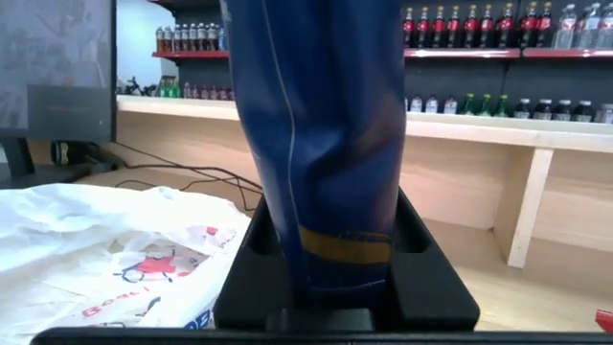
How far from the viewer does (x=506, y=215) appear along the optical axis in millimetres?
450

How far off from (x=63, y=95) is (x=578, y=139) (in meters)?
0.831

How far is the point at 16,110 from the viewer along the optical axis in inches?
24.44

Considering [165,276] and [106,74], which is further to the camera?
[106,74]

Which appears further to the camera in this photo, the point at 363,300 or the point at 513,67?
the point at 513,67

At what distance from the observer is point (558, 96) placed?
5.540 ft

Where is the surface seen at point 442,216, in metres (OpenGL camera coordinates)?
(0.233, -0.071, -0.535)

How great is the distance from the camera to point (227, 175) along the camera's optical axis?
2.171 ft

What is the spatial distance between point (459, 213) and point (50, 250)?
58.3 cm

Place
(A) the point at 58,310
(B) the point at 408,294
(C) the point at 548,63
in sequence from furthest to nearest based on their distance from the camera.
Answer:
(C) the point at 548,63, (A) the point at 58,310, (B) the point at 408,294

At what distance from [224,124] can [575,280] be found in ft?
1.989

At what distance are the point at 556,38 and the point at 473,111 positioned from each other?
521 mm

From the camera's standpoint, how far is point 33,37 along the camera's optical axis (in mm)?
605

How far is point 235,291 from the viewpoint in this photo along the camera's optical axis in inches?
2.80

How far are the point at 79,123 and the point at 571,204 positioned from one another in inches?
33.31

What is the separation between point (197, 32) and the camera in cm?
216.6

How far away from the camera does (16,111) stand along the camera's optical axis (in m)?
0.621

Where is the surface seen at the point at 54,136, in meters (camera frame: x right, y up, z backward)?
(-0.497, 0.075, -0.615)

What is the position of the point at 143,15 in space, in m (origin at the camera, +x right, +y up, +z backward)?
(-1.305, 1.273, -2.493)

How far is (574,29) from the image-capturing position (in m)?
1.605

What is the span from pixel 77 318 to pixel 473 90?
203.8 cm

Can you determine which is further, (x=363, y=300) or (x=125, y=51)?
(x=125, y=51)

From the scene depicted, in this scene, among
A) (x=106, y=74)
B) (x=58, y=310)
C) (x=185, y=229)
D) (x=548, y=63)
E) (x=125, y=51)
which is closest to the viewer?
(x=58, y=310)
